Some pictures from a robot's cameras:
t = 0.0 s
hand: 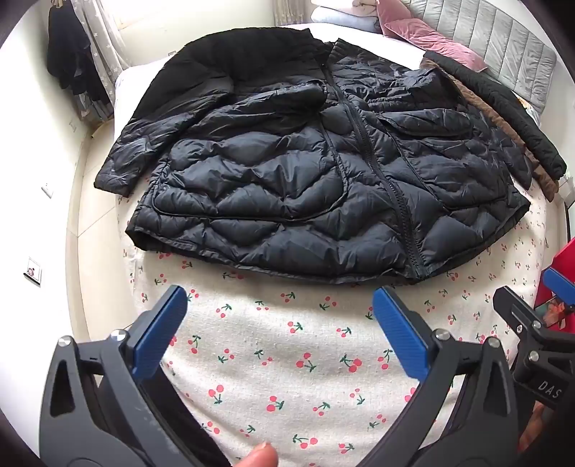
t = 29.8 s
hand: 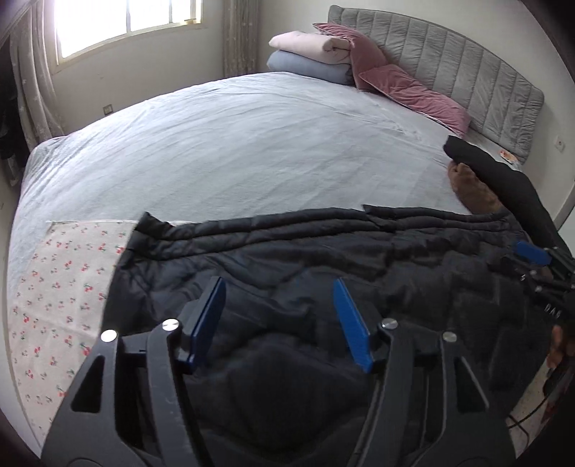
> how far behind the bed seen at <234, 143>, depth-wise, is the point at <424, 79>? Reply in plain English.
About 529 millimeters further away.
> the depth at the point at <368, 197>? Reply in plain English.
Around 332 millimeters.
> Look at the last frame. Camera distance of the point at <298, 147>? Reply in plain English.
425 millimeters from the camera.
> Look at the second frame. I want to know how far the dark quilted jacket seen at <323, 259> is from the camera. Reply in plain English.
Its depth is about 206 millimeters.
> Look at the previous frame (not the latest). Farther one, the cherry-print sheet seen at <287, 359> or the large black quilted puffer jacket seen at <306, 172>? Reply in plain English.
The more distant is the large black quilted puffer jacket.
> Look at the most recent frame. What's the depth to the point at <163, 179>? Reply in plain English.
I'd estimate 340 millimeters.
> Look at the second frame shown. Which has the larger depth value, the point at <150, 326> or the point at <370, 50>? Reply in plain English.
Probably the point at <370, 50>.
